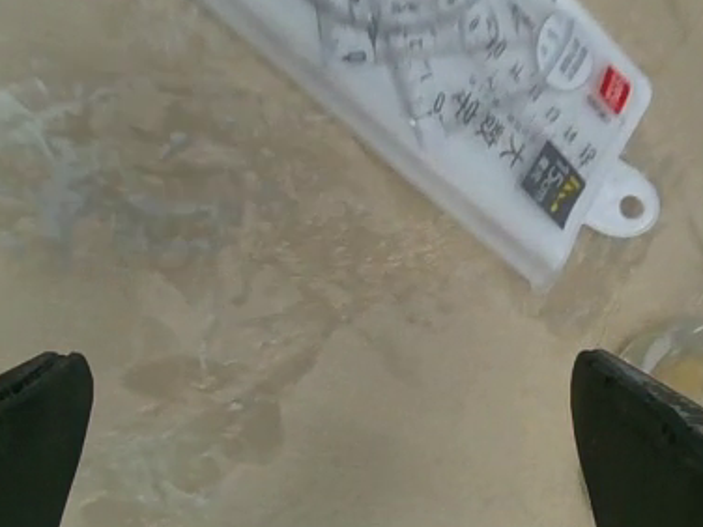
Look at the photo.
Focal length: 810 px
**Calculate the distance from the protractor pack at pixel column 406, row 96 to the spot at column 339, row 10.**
Straight line: 1.2 in.

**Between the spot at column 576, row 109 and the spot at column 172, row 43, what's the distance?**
Estimated: 5.1 in.

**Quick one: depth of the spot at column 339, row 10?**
About 8.7 in from the camera.

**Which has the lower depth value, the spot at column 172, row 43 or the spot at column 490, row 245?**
The closer one is the spot at column 172, row 43.

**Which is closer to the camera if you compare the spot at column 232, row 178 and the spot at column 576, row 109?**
The spot at column 232, row 178, I think.

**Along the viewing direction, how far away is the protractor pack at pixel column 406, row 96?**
9.1 in from the camera.

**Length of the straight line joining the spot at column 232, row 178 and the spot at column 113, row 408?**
Looks like 2.6 in.

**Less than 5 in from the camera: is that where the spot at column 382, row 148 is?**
No

